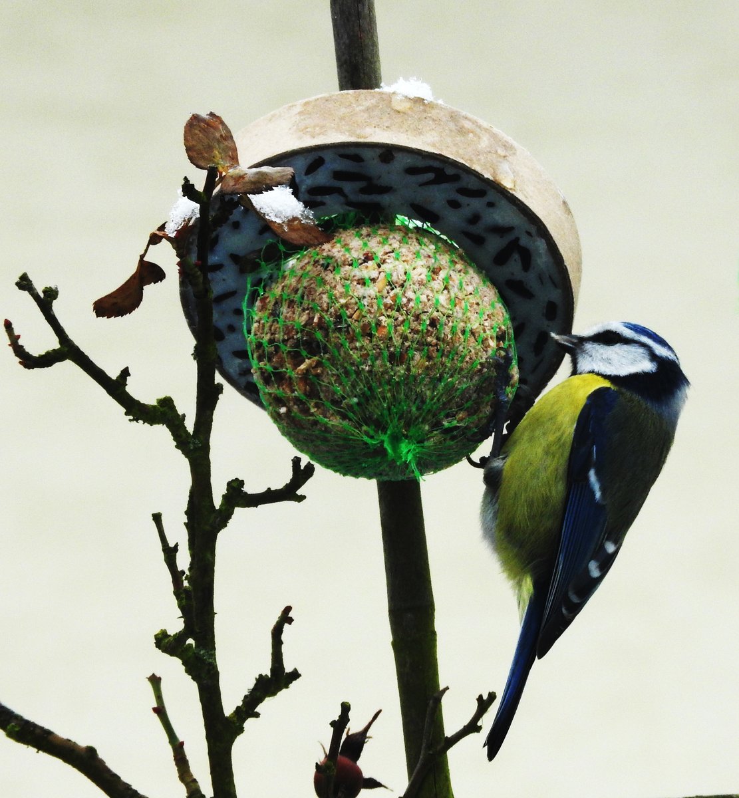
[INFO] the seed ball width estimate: 0.06 metres
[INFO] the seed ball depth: 0.36 metres
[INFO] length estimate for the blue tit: 0.12 metres
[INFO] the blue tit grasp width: 0.04 metres
